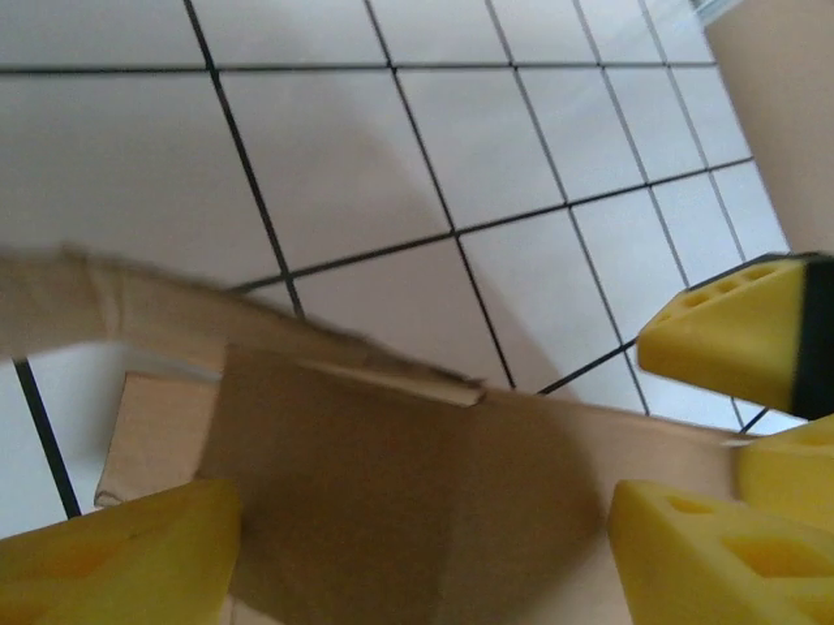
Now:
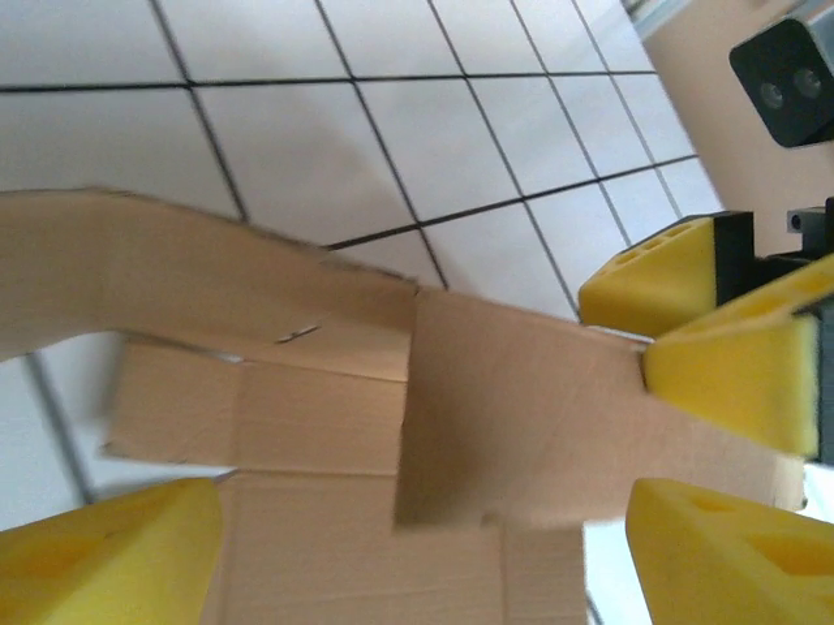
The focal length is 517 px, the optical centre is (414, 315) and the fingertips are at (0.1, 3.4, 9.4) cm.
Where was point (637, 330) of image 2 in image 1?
[708, 383]
